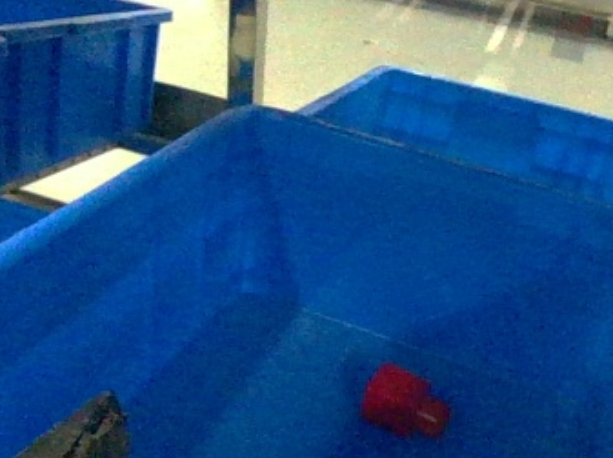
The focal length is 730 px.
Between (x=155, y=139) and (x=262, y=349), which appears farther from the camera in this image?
(x=155, y=139)

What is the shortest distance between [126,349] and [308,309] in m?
0.18

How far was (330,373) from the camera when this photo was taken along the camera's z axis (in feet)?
1.80

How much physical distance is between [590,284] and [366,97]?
42.5 centimetres

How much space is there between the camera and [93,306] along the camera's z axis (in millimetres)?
410

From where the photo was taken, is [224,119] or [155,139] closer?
[224,119]

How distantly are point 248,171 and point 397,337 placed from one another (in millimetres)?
178

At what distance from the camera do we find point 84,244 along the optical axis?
0.39 meters

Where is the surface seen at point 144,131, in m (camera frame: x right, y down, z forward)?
(-0.237, -0.142, 1.101)

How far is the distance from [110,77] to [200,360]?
0.55 metres

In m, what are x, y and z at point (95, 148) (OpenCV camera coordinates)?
(-0.272, -0.104, 0.972)

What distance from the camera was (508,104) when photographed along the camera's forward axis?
0.94 m

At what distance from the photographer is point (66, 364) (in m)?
0.40

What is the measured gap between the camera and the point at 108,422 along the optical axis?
9.1cm

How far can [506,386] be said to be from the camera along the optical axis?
1.817 feet

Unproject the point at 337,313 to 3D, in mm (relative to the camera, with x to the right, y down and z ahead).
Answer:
(25, 70, 601)

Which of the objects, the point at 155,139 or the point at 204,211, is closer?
the point at 204,211

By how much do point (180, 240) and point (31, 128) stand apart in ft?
1.41

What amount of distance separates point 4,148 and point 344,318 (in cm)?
43.3

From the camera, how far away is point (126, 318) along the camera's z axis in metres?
0.45

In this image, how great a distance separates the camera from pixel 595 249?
49.8 cm
